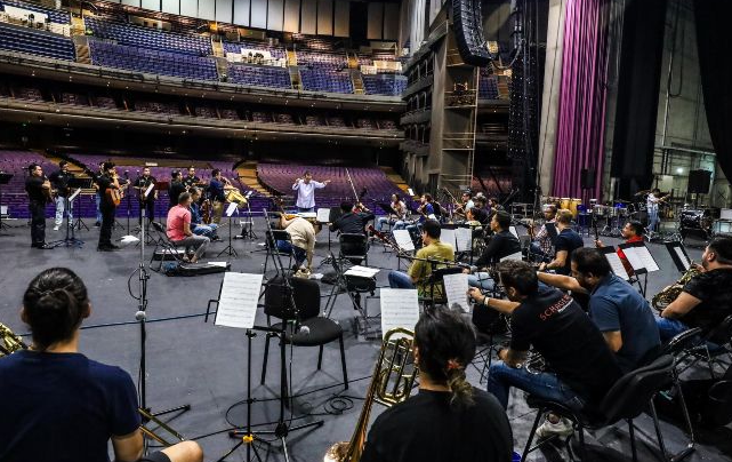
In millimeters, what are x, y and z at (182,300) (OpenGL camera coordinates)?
(-2450, -921, -6166)

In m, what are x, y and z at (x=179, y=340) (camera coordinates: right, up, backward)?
(-1.90, -1.11, -4.71)

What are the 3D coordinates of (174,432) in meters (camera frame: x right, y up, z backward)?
(-1.07, -1.12, -2.56)

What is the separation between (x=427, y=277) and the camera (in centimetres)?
495

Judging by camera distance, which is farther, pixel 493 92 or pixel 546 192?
pixel 493 92

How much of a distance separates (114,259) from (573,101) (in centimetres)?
1363

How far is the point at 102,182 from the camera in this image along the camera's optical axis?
8546 mm

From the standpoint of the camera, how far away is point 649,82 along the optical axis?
1264 centimetres

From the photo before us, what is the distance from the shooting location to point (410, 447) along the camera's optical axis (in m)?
1.40

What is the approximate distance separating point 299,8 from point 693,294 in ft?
95.9

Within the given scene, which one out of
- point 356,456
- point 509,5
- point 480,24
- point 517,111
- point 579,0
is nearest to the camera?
point 356,456

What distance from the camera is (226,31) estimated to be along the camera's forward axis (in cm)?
2740

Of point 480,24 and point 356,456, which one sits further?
point 480,24

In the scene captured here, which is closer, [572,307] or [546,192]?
[572,307]

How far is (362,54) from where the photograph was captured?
28978 mm

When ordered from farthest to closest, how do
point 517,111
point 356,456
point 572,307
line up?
1. point 517,111
2. point 572,307
3. point 356,456

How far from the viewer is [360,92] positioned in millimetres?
26722

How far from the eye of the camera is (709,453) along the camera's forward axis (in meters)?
3.18

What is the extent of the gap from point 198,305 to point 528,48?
576 inches

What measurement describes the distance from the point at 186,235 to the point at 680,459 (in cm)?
691

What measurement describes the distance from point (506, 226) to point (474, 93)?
13.8 m

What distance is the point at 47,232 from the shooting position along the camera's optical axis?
35.8 feet

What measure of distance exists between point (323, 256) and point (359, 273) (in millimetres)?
4807
